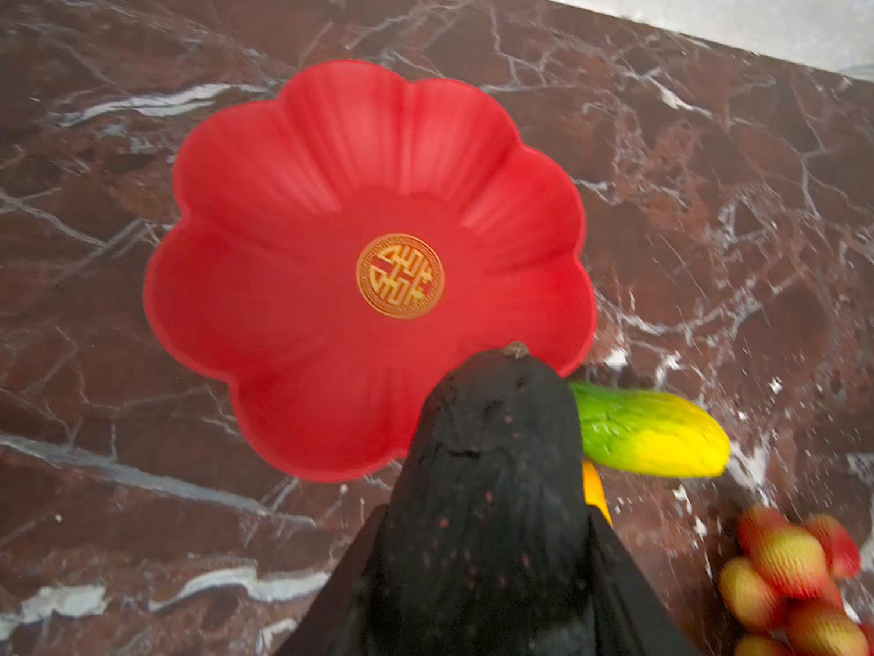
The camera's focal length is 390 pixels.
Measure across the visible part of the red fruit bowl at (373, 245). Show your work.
Real size ≈ 24.8 cm
Opposite edges: (172, 353), (553, 162)
Size in pixels = √((553 - 172)² + (353 - 162)²) = 426 px
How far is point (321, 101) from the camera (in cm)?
25.8
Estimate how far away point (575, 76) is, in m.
0.396
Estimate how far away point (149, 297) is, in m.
0.187
